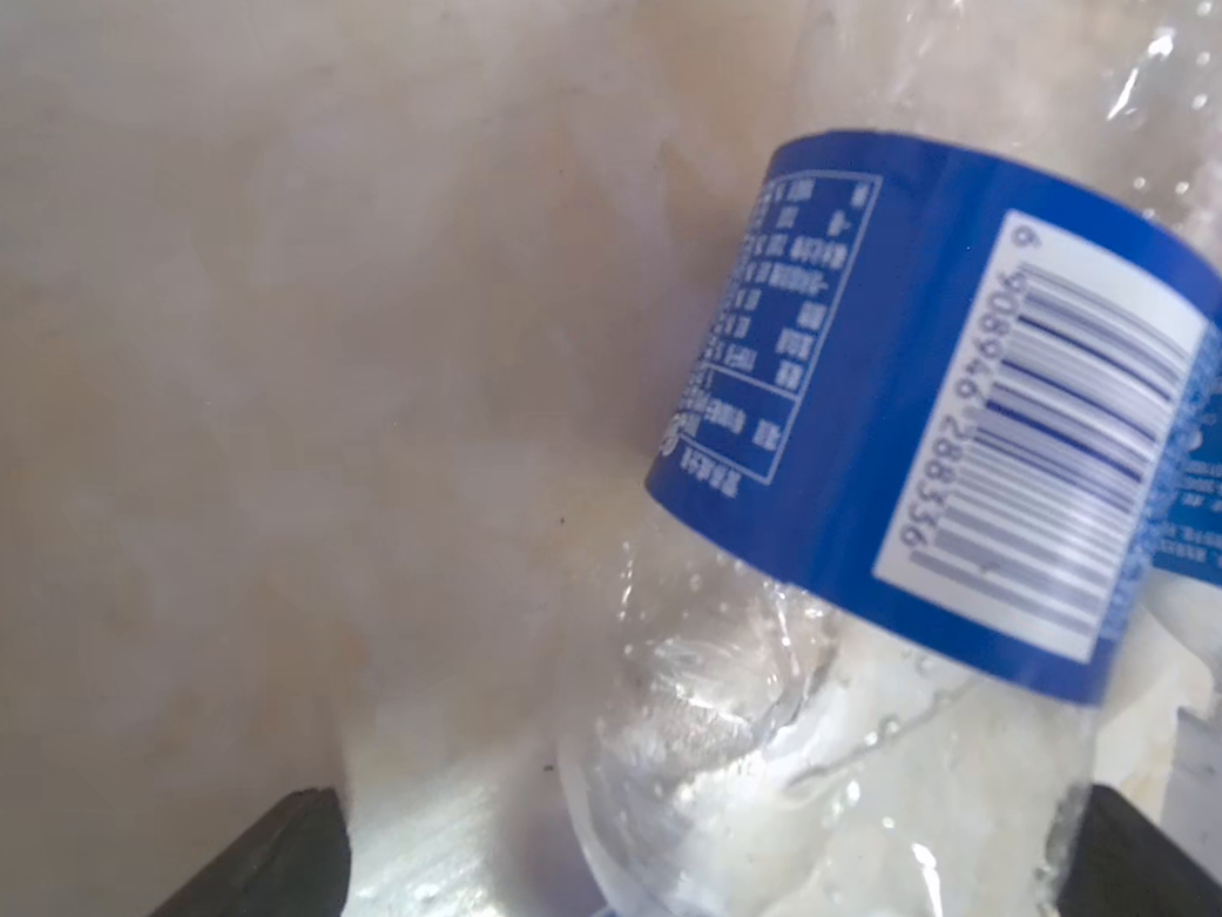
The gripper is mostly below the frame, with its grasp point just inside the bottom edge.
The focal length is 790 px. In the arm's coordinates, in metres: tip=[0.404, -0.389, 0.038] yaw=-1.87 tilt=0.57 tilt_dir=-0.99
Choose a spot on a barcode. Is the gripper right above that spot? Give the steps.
Barcode: pixel (1012, 528)
Where the gripper would land: (627, 758)
Error right in the image ≈ 0.019 m
Error up in the image ≈ 0.040 m
Image right, in the arm's axes = (cos(yaw), sin(yaw)) = (cos(-1.87), sin(-1.87)) = (-0.295, -0.956)
Image up, in the arm's axes = (-sin(yaw), cos(yaw)) = (0.956, -0.295)
Move = error right × image right + error up × image up = 0.019 × (-0.295, -0.956) + 0.040 × (0.956, -0.295) = (0.033, -0.030) m
Goal = tip + move = (0.404, -0.389) + (0.033, -0.030) = (0.437, -0.419) m
Length of the move = √(0.033² + (-0.030)²) = 0.045 m
Lined up (within 0.02 m)? 0.045 ≥ 0.02, so no
